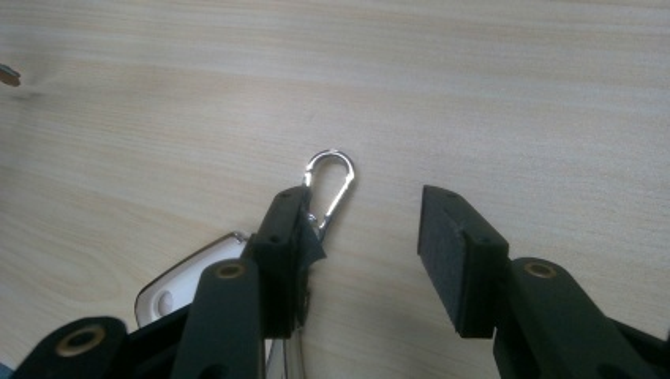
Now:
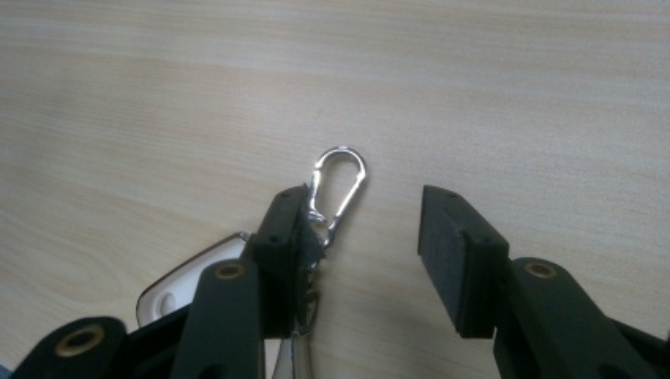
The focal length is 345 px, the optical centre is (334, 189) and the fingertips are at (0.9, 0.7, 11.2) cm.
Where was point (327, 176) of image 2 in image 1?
[317, 178]
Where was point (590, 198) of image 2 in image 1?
[564, 197]
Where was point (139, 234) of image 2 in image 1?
[137, 235]
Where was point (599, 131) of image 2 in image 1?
[572, 134]
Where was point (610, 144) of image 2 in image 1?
[583, 146]
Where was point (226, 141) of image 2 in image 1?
[221, 144]
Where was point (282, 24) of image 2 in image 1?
[274, 32]
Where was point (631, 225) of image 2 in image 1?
[602, 222]
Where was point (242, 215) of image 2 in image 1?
[236, 216]
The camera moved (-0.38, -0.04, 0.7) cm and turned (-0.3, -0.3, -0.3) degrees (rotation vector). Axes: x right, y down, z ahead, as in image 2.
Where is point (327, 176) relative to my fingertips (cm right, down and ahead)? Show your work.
In image 1: (317, 178)
Lens distortion: small
Corrected for the turn = (317, 178) rotated by (0.3, 0.3, 0.3) degrees = (319, 176)
Shift in x = 319 - 327 = -8 px, too small to triangulate
Depth by eye ≈ 15.7 cm
Right of the camera = (x - centre x) × depth / focal length = (327 - 334) × 15.7 / 345 = -0.3 cm
Down from the camera = (y - centre y) × depth / focal length = (176 - 189) × 15.7 / 345 = -0.6 cm
Offset = (right, down, depth) - fingertips = (-0.3, -0.6, 15.7) - (0.9, 0.7, 11.2) = (-1.2, -1.3, 4.5) cm
Between the fingers? no
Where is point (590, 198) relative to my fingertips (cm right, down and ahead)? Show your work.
In image 1: (564, 197)
Lens distortion: small
Corrected for the turn = (564, 197) rotated by (0.3, 0.3, 0.3) degrees = (567, 196)
Shift in x = 567 - 590 = -23 px
Pixels from centre = 567 - 334 = 233 px
Depth = (focal length × move right - pixels from centre × move ahead) / shift = (345 × (-0.38) - 233 × 0.7) / (-23) = (-131.1 - 163.1) / (-23) = -294.2 / (-23) = 12.8 cm
Right of the camera = (x - centre x) × depth / focal length = (590 - 334) × 12.8 / 345 = 9.5 cm
Down from the camera = (y - centre y) × depth / focal length = (198 - 189) × 12.8 / 345 = 0.3 cm
Offset = (right, down, depth) - fingertips = (9.5, 0.3, 12.8) - (0.9, 0.7, 11.2) = (8.6, -0.4, 1.6) cm
Between the fingers? no
